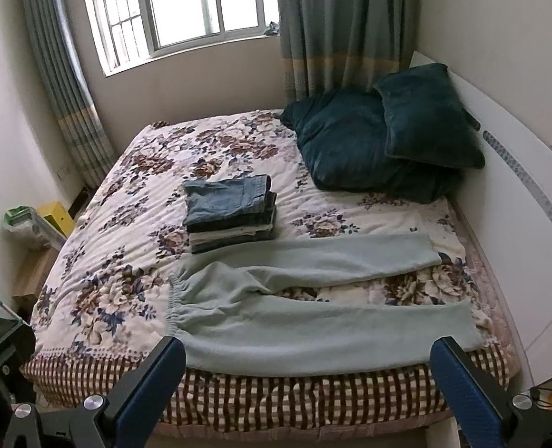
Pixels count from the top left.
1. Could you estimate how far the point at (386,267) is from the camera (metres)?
0.974m or so.
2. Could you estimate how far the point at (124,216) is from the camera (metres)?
1.385m or so.
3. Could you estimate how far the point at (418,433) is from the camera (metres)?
0.919m or so.
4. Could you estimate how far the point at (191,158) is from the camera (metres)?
1.696m or so.
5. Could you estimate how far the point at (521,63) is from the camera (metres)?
0.689m or so.
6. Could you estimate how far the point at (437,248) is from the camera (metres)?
1.008m or so.
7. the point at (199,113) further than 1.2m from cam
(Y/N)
Y
